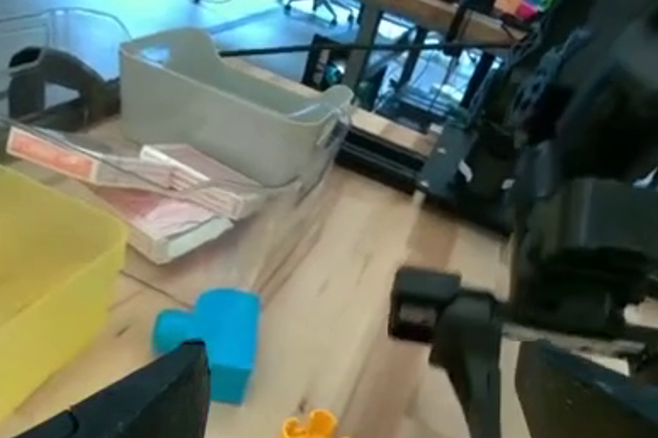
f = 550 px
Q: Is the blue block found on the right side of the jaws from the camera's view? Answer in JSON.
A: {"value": false}
